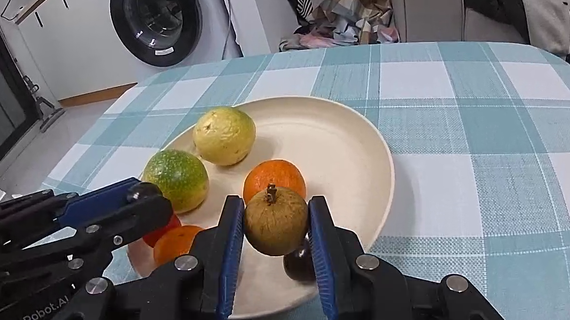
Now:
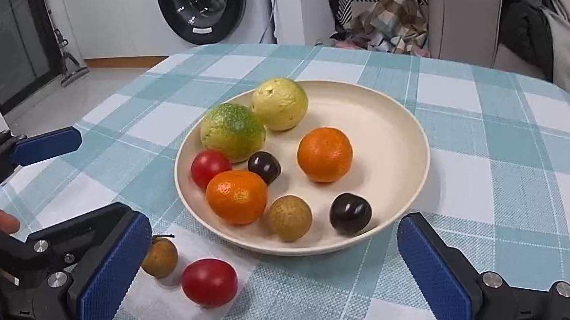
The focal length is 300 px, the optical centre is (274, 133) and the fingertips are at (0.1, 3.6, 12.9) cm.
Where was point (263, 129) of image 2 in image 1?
[204, 172]
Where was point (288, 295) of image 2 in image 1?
out of view
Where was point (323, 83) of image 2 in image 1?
[271, 100]
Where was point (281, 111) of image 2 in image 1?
[223, 146]
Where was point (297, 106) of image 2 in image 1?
[240, 138]
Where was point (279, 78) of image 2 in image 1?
[219, 108]
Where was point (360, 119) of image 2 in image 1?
[314, 135]
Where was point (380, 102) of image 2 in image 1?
[333, 112]
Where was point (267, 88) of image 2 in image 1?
[205, 123]
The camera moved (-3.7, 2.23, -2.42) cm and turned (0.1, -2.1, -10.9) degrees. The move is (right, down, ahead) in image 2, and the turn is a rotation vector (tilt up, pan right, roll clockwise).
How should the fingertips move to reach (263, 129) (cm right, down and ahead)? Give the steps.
Match in image 1: (204, 172)
Lens distortion: small
With the camera's turn undone = (204, 172) rotated by (-0.1, 2.1, 10.9) degrees = (209, 159)
Shift in x = 209 - 263 = -54 px
Pixels from centre = 209 - 274 = -65 px
Depth = (focal length * move right - pixels from centre * move ahead) / shift = (300 * (-3.7) - (-65) * (-2.42)) / (-54) = (-1110 - 157.3) / (-54) = -1267.3 / (-54) = 23.5 cm
Right of the camera = (x - centre x) * depth / focal length = (263 - 274) * 23.5 / 300 = -0.9 cm
Down from the camera = (y - centre y) * depth / focal length = (129 - 133) * 23.5 / 300 = -0.3 cm
From the fingertips = (right, down, depth) - fingertips = (-0.9, -0.3, 23.5) - (0.1, 3.6, 12.9) = (-1.0, -3.9, 10.6) cm
Is that point where the fingertips would close? no
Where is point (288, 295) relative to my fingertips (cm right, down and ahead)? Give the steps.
Match in image 1: out of view, so can't triangulate
Depth ~ 15.5 cm
Right of the camera ~ 0.8 cm
Down from the camera ~ 9.3 cm
From the fingertips = (right, down, depth) - fingertips = (0.8, 9.3, 15.5) - (0.1, 3.6, 12.9) = (0.7, 5.7, 2.6) cm
Is that point where the fingertips would close? no
